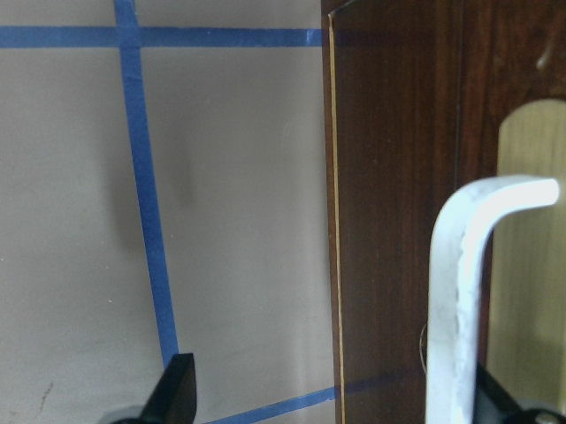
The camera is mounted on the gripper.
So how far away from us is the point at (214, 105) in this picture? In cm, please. 22.9 cm
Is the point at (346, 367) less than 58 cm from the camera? Yes
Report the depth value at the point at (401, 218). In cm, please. 19.2 cm
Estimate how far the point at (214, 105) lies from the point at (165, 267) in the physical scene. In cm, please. 9.6 cm
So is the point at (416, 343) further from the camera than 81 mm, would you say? Yes
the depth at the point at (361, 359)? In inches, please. 9.9 in
